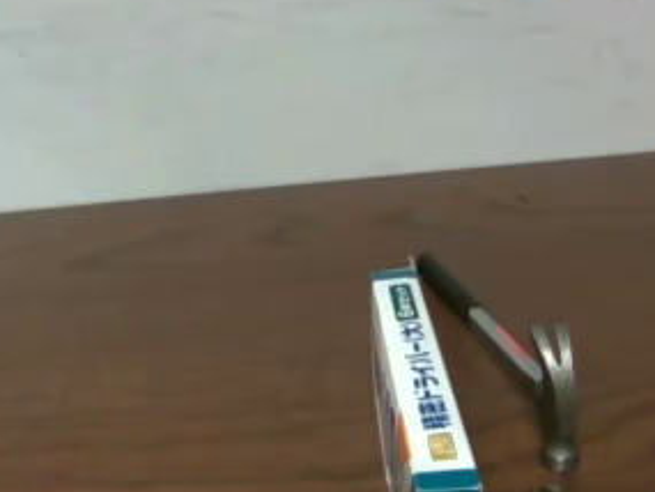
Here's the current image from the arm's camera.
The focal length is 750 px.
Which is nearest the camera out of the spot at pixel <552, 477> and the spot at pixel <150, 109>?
the spot at pixel <552, 477>
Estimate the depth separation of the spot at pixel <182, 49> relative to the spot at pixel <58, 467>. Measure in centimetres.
22.2 centimeters
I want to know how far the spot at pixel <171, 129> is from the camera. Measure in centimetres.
59.3 centimeters
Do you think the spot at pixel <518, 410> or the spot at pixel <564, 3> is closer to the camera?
the spot at pixel <518, 410>
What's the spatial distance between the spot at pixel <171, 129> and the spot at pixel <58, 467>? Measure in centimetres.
32.1 centimeters
